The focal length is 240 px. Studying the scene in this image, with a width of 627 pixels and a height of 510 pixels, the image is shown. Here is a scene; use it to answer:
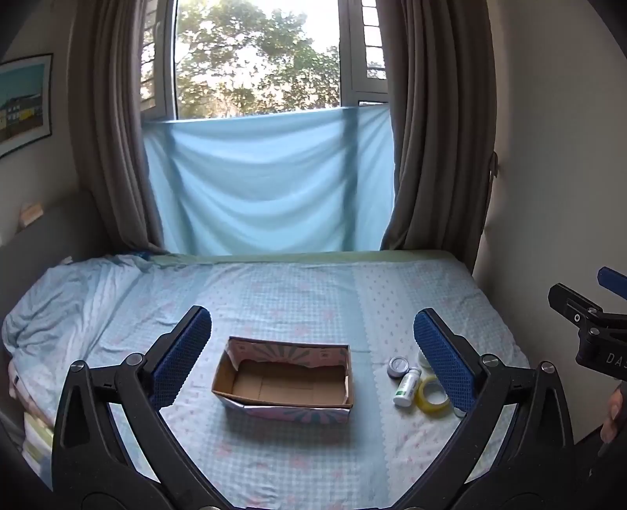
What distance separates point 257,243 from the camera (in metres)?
1.295

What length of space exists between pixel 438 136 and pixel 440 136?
0.019 metres

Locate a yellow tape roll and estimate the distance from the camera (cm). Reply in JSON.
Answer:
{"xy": [431, 394], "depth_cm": 47.7}

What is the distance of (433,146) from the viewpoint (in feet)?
2.629

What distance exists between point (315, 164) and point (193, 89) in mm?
761

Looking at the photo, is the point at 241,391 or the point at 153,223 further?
the point at 153,223

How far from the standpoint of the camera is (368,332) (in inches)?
27.13

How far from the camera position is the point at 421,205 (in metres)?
0.935

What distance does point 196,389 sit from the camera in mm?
509

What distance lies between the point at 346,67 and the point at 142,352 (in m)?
1.384

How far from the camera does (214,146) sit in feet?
3.434

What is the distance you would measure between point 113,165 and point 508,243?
180.5cm

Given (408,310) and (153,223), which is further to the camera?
(153,223)

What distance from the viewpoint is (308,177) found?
3.702 feet

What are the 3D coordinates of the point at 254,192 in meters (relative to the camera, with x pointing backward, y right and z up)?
(-1.162, -0.293, 0.238)

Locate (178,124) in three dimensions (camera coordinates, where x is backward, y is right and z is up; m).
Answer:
(-0.979, -0.684, 0.585)

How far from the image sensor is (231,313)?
77.1 centimetres

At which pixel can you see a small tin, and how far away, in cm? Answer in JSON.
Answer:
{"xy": [398, 367], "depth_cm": 54.0}

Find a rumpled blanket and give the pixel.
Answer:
[59, 298]

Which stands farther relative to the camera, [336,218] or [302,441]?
[336,218]
